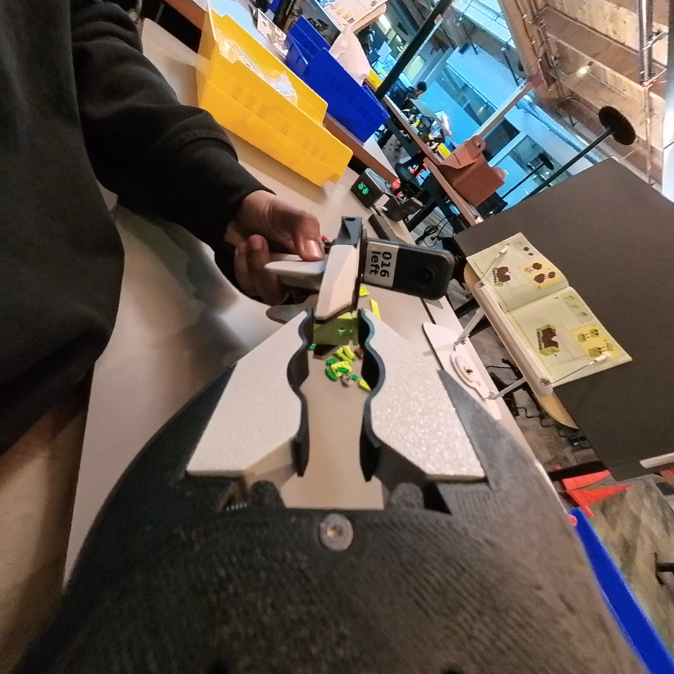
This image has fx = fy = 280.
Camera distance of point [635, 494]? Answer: From the viewpoint of this photo, point [635, 494] is 375.4 centimeters away.
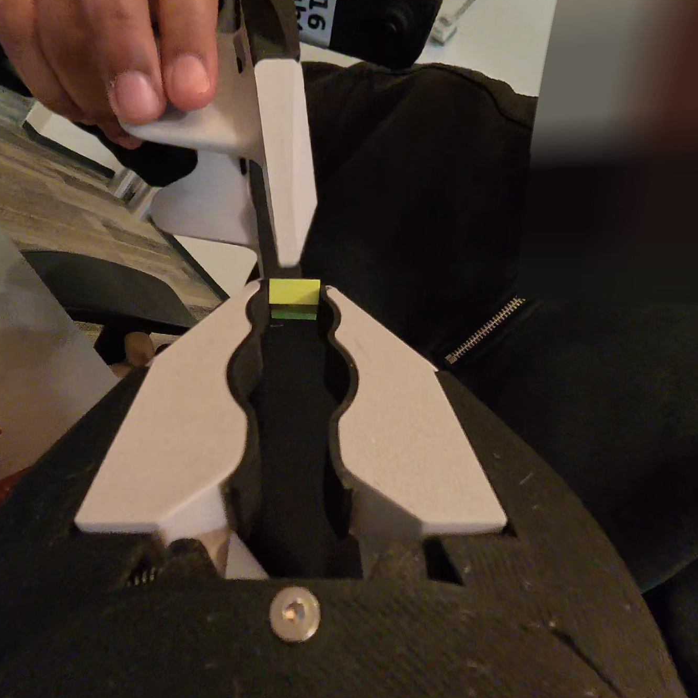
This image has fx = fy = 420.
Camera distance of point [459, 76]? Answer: From the viewpoint of this photo, point [459, 76] is 32.6 centimeters away.
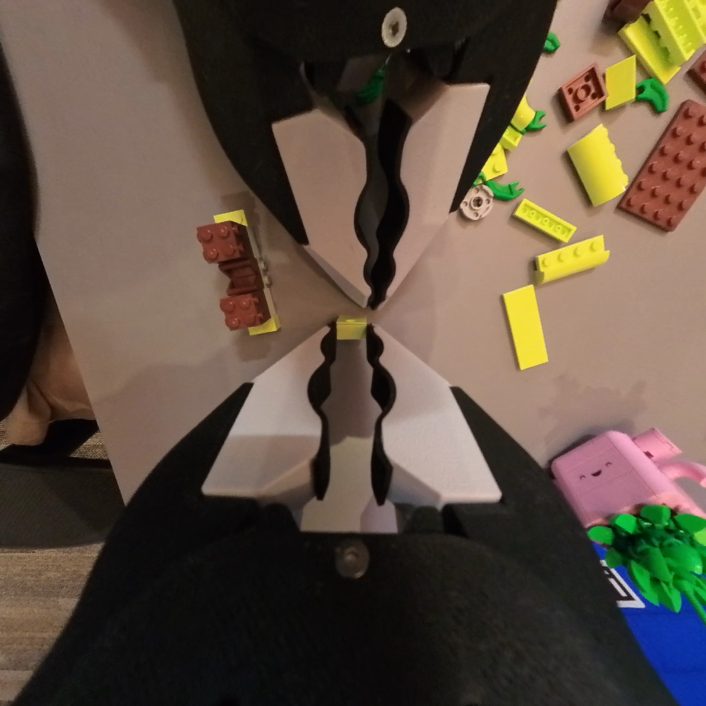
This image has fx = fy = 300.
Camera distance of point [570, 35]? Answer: From the viewpoint of this photo, point [570, 35] is 13.2 centimeters away.
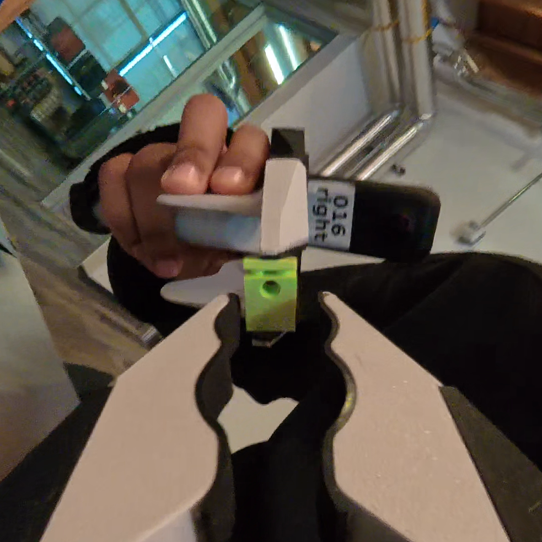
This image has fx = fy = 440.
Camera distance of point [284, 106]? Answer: From the viewpoint of this photo, point [284, 106] is 311.3 centimeters away.
